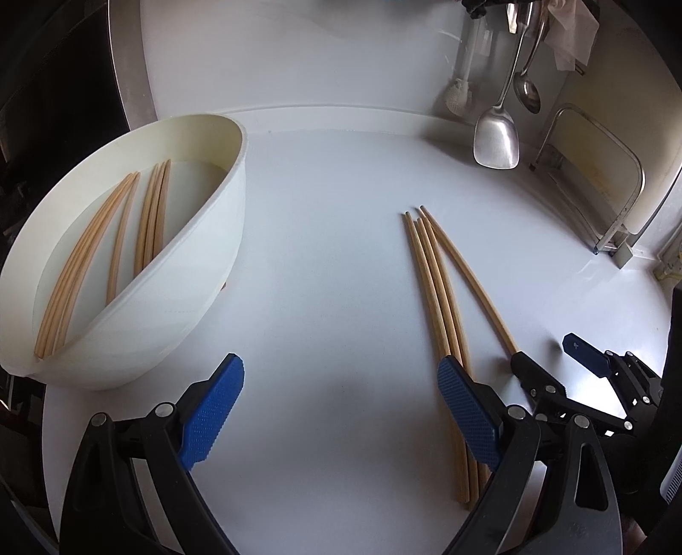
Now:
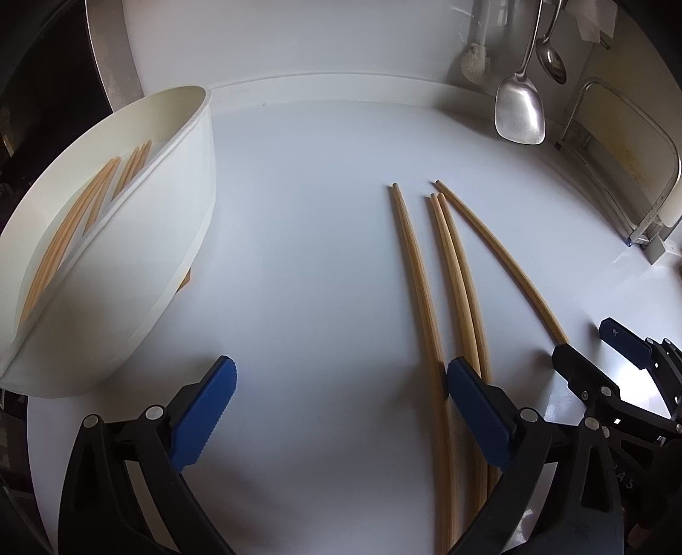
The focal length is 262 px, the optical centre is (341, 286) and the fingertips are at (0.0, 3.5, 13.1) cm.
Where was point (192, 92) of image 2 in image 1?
[218, 122]
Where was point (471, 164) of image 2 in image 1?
[450, 191]
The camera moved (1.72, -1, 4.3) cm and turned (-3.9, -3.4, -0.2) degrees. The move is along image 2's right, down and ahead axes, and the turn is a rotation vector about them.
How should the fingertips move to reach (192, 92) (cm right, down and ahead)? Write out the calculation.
In image 1: (218, 122)
Lens distortion: too large to triangulate
Depth by eye ~ 14.1 cm
Right of the camera ~ -11.9 cm
Down from the camera ~ -15.5 cm
From the fingertips = (right, down, depth) - fingertips = (-11.9, -15.5, 14.1) - (0.0, 3.5, 13.1) = (-11.9, -19.0, 1.0) cm
If I closed now, would that point be between the fingertips? no
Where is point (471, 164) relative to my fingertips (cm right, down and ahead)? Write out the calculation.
In image 1: (450, 191)
Lens distortion: too large to triangulate
Depth by eye ~ 21.2 cm
Right of the camera ~ 12.6 cm
Down from the camera ~ -11.8 cm
From the fingertips = (right, down, depth) - fingertips = (12.6, -11.8, 21.2) - (0.0, 3.5, 13.1) = (12.6, -15.3, 8.1) cm
If I closed now, would that point be between the fingertips? no
